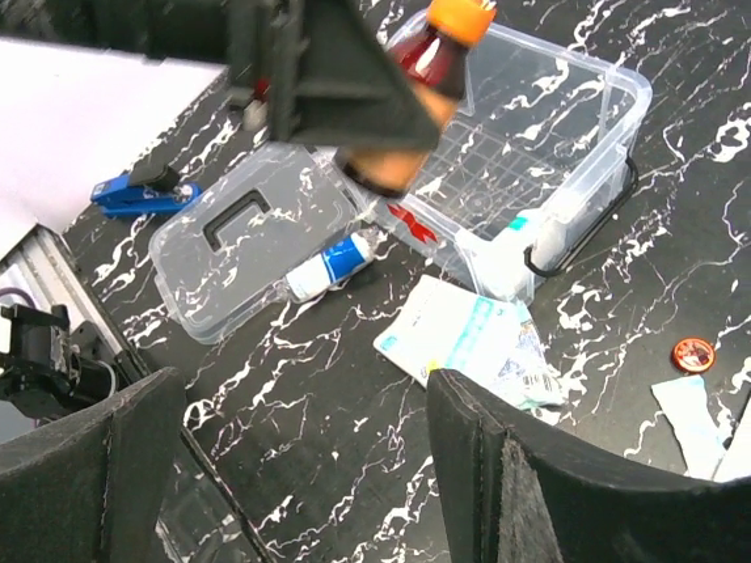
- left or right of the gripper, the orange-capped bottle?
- right
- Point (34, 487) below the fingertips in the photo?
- yes
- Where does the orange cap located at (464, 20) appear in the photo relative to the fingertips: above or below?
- above
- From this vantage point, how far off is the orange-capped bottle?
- 232 mm
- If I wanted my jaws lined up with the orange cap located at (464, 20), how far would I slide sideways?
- right by 69 mm
